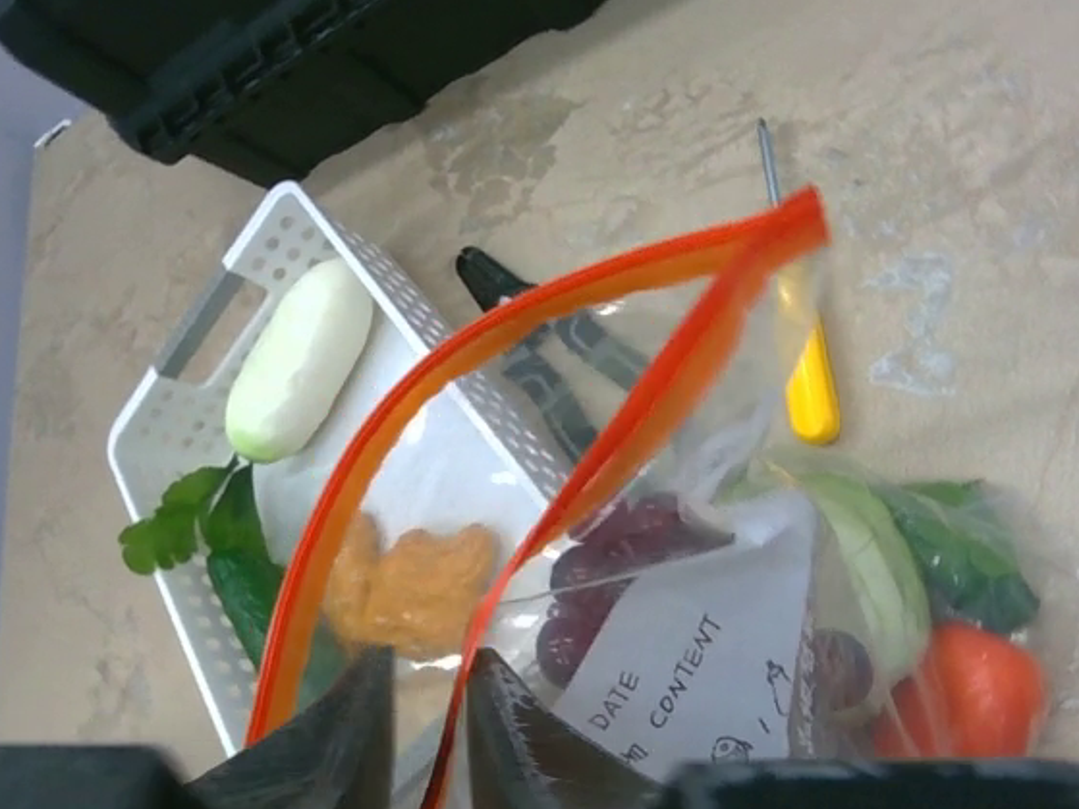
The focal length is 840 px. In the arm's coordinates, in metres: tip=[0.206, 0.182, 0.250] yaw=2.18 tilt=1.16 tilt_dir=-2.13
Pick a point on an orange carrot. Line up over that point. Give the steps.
Orange carrot: at (971, 703)
Where the gripper would land: (835, 674)
Error right in the picture ≈ 0.051 m
Error up in the picture ≈ -0.010 m
Picture right, in the arm's axes = (cos(yaw), sin(yaw)) = (cos(2.18), sin(2.18)) = (-0.572, 0.820)
Picture up, in the arm's axes = (-sin(yaw), cos(yaw)) = (-0.820, -0.572)
Move = error right * picture right + error up * picture up = 0.051 * (-0.572, 0.820) + (-0.010) * (-0.820, -0.572) = (-0.021, 0.048) m
New position = tip + move = (0.206, 0.182) + (-0.021, 0.048) = (0.185, 0.230) m
Distance to move = sqrt((-0.021)^2 + 0.048^2) = 0.052 m
Lined up to begin with (within 0.02 m)? 0.052 >= 0.02, so no
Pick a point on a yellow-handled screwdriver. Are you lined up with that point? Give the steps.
Yellow-handled screwdriver: at (817, 390)
Where the gripper would land: (835, 674)
Error right in the picture ≈ 0.011 m (as if seen from straight overhead; perspective puts the point's pixel left of the landing spot)
Error up in the picture ≈ 0.108 m
Picture right, in the arm's axes = (cos(yaw), sin(yaw)) = (cos(2.18), sin(2.18)) = (-0.572, 0.820)
Picture up, in the arm's axes = (-sin(yaw), cos(yaw)) = (-0.820, -0.572)
Move = error right * picture right + error up * picture up = 0.011 * (-0.572, 0.820) + 0.108 * (-0.820, -0.572) = (-0.095, -0.053) m
New position = tip + move = (0.206, 0.182) + (-0.095, -0.053) = (0.111, 0.129) m
Distance to move = sqrt((-0.095)^2 + (-0.053)^2) = 0.109 m
Lined up (within 0.02 m)? 0.109 >= 0.02, so no
